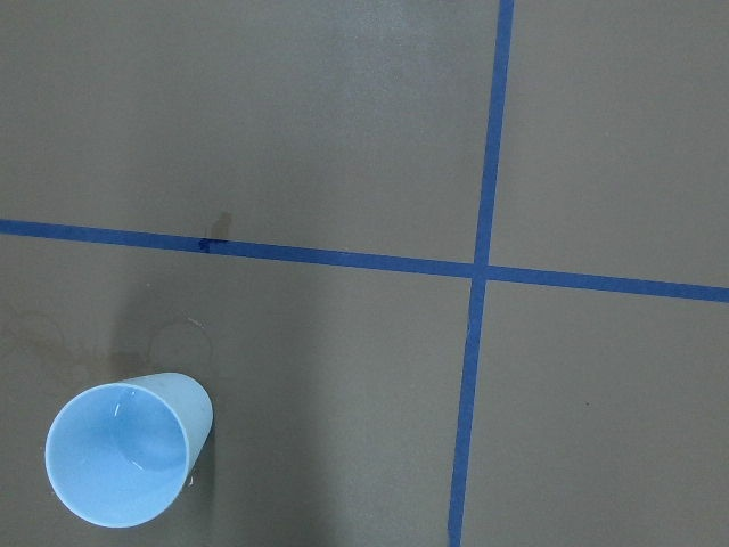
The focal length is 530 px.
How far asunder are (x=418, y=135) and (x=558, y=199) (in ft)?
0.345

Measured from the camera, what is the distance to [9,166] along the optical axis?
1.162ft

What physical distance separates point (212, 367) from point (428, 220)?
178 mm

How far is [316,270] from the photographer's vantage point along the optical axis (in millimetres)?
358

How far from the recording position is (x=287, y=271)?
0.357 metres

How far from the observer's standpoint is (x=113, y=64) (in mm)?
354

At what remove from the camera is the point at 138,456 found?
0.337 m

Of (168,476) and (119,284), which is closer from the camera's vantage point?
(168,476)

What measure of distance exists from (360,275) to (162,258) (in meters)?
0.135

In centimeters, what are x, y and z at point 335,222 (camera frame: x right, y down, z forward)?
(-2.0, -3.3, 35.7)

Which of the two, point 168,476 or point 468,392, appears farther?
point 468,392

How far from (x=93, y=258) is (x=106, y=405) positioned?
99 millimetres

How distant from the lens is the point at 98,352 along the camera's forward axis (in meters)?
0.357

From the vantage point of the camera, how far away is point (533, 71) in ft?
1.170

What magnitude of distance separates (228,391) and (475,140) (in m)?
0.240

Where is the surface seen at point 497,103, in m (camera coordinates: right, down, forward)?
(0.090, -0.114, 0.357)

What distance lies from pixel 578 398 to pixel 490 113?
0.669 feet

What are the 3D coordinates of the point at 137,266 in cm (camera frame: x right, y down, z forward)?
(-15.4, -0.4, 35.6)

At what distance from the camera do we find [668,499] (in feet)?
1.190

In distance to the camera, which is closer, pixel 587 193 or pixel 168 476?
pixel 168 476

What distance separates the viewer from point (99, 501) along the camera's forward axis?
28.8 cm
